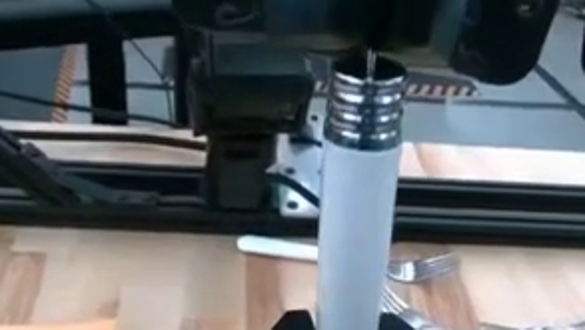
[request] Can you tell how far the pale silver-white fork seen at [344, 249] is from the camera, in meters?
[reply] 0.086 m
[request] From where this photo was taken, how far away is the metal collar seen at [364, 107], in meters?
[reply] 0.081 m
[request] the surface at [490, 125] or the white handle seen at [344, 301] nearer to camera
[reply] The white handle seen at [344, 301]
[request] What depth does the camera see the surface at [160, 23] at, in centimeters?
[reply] 85.2 cm
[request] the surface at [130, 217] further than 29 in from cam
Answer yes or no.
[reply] No
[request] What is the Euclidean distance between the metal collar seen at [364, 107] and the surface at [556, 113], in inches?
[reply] 122.7 in
